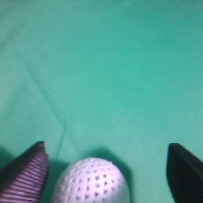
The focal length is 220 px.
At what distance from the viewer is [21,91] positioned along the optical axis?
183 mm

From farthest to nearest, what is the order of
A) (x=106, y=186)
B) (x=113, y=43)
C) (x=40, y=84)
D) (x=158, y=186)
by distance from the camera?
(x=113, y=43), (x=40, y=84), (x=158, y=186), (x=106, y=186)

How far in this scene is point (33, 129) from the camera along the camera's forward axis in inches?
6.28

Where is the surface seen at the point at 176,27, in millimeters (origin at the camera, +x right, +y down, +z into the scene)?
(95, -94, 271)

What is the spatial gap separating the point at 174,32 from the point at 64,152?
0.20 m

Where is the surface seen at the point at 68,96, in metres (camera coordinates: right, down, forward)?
(-0.028, -0.004, 0.182)

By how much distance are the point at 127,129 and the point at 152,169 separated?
3.3 cm

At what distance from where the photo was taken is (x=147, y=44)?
0.24 meters

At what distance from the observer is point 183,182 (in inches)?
3.82

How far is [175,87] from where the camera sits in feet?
0.64

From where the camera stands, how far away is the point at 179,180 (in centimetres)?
10.1

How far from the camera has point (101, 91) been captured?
189mm

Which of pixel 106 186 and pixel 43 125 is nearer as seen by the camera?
pixel 106 186

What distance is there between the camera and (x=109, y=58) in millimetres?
221

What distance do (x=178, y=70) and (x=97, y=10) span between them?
5.78 inches

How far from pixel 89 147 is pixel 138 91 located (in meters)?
0.07

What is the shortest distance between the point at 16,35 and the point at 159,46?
158 millimetres

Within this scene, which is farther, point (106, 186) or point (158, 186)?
point (158, 186)

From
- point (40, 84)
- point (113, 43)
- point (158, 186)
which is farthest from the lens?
point (113, 43)

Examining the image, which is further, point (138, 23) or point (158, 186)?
point (138, 23)

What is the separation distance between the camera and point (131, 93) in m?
0.19

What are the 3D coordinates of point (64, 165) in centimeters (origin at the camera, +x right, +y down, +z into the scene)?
(-2.3, 4.1, 14.1)

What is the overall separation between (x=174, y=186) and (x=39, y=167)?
6.6 cm
